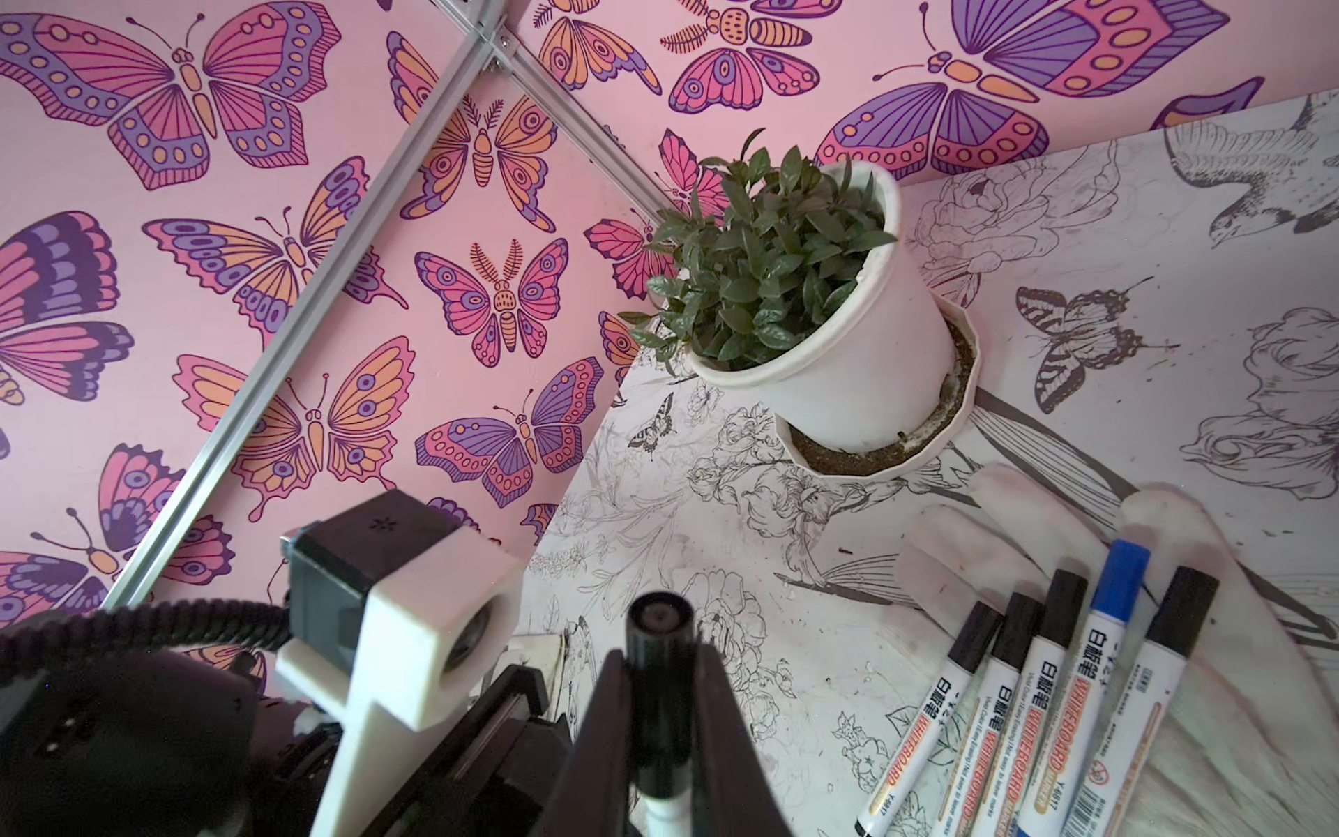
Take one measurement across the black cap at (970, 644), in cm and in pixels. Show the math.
True size: about 3.4 cm
Opposite edges: (959, 666), (991, 607)
Apparent size = sqrt((991 - 959)^2 + (666 - 607)^2) = 67 px
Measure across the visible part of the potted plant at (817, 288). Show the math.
True size: about 22.3 cm
Opposite edges: (667, 209), (954, 361)
Apparent size = sqrt((954 - 667)^2 + (361 - 209)^2) = 325 px
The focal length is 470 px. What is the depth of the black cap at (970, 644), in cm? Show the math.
Distance from the camera = focal length * true size / apparent size = 470 * 3.4 / 67 = 23.9 cm
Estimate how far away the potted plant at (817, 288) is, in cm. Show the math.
Distance from the camera = focal length * true size / apparent size = 470 * 22.3 / 325 = 32.2 cm
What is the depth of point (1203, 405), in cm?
24.2
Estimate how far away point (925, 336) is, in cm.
31.0
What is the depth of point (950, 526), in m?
0.297
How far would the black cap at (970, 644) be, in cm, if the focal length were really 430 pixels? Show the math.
Distance from the camera = focal length * true size / apparent size = 430 * 3.4 / 67 = 21.8 cm
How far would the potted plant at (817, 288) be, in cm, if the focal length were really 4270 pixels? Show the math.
Distance from the camera = focal length * true size / apparent size = 4270 * 22.3 / 325 = 293.0 cm
